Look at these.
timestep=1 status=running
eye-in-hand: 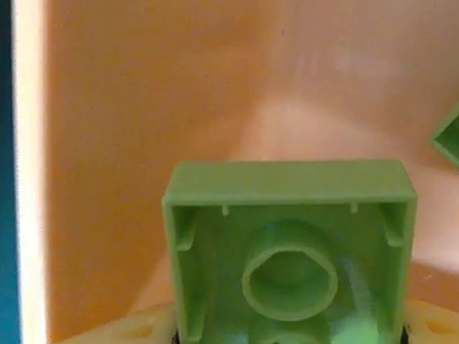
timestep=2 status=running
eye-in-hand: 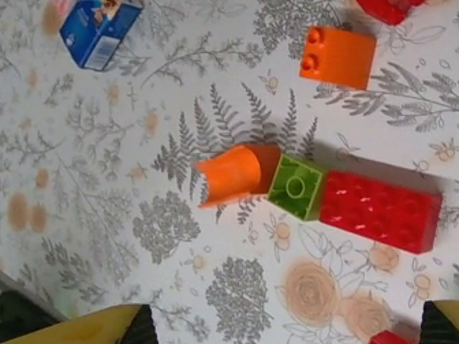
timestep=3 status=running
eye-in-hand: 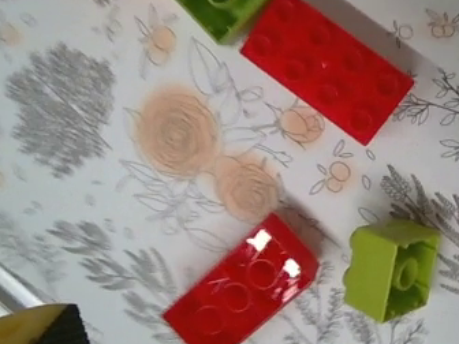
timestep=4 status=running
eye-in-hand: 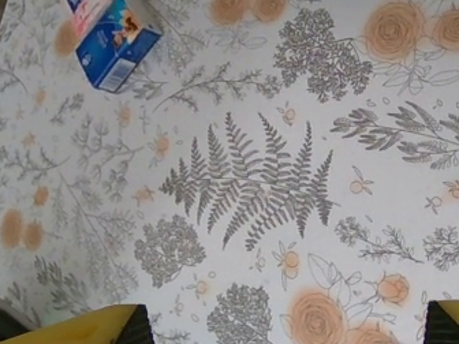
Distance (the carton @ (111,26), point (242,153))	17 centimetres.
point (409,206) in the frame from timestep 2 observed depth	28 centimetres.
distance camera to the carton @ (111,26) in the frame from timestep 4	47 centimetres.
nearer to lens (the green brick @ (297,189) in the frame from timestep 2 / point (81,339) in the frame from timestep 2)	Point (81,339) in the frame from timestep 2.
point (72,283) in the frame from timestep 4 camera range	50 centimetres.
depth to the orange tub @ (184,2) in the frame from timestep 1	9 centimetres.
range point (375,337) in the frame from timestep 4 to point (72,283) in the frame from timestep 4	29 centimetres.
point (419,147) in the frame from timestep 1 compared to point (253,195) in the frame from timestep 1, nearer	Point (253,195) in the frame from timestep 1.
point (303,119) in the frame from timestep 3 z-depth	23 centimetres.
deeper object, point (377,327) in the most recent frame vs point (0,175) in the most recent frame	Point (0,175) in the most recent frame.
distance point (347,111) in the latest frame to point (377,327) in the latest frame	14 centimetres.
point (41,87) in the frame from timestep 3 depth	26 centimetres.
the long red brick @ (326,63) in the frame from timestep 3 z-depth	20 centimetres.
